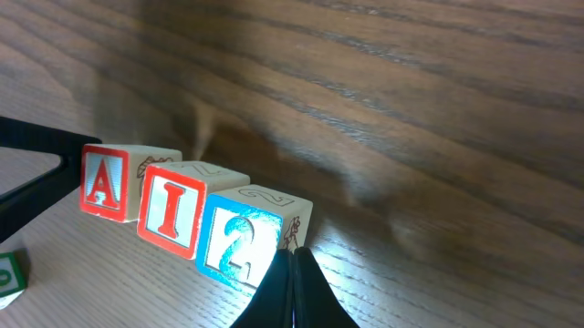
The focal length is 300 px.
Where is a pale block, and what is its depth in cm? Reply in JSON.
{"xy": [256, 218], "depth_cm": 9.3}
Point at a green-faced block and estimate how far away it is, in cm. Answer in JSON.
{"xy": [16, 285], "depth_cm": 19.7}
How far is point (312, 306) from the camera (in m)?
0.062
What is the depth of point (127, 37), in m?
0.156
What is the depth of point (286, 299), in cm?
6.7
